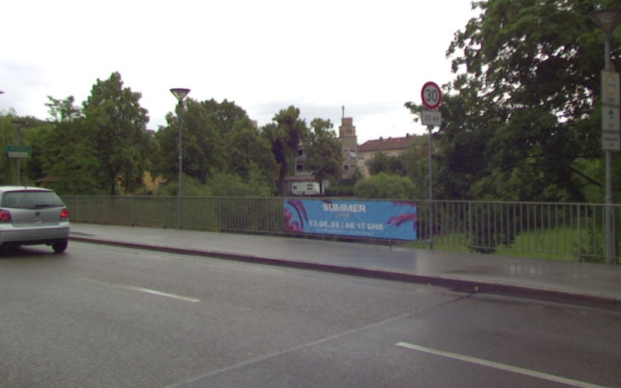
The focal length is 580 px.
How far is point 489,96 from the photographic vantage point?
66.9 feet

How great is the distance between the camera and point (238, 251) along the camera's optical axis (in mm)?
12422

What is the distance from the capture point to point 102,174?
58061mm

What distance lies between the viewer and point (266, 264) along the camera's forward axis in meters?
11.1

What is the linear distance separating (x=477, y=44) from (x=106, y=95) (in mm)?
49068

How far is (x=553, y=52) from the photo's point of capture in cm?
1778

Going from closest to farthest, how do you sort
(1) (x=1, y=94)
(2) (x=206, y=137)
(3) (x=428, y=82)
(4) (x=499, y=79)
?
(3) (x=428, y=82)
(4) (x=499, y=79)
(1) (x=1, y=94)
(2) (x=206, y=137)

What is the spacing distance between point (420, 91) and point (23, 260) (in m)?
8.75

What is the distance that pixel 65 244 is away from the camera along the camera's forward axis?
38.7 feet

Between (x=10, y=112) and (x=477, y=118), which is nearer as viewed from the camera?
(x=477, y=118)

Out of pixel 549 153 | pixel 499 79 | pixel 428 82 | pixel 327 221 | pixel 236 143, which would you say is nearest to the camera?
pixel 428 82

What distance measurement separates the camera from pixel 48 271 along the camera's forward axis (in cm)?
1045

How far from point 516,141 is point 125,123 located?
50.2m

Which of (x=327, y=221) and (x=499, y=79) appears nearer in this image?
(x=327, y=221)

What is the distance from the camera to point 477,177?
21864 mm

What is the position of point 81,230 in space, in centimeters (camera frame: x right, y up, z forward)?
(-466, -73, 1207)

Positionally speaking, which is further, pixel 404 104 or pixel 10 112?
pixel 10 112

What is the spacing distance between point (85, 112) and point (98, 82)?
698cm

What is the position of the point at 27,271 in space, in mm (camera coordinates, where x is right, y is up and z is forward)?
(-5230, -1398, 11026)

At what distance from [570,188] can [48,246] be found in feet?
54.0

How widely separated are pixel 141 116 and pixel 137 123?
95 centimetres

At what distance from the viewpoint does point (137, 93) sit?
2481 inches

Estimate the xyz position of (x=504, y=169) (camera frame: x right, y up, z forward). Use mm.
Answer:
(5627, 692, 16780)
